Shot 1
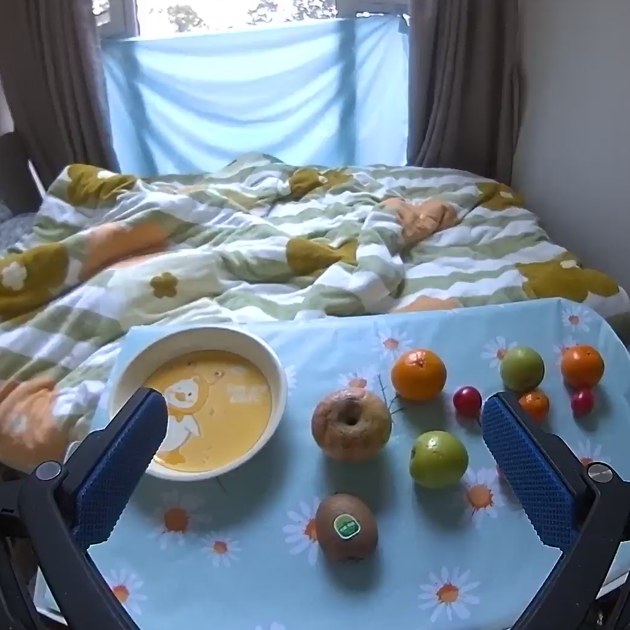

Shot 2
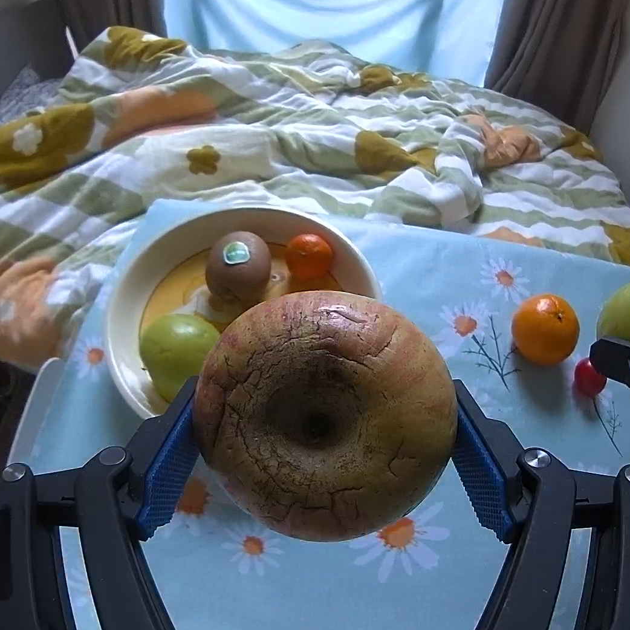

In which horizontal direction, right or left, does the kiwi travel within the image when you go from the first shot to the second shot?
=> left
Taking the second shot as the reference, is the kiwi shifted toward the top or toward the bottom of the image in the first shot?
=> toward the bottom
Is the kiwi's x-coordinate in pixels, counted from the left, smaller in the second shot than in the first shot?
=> yes
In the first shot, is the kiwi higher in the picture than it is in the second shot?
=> no
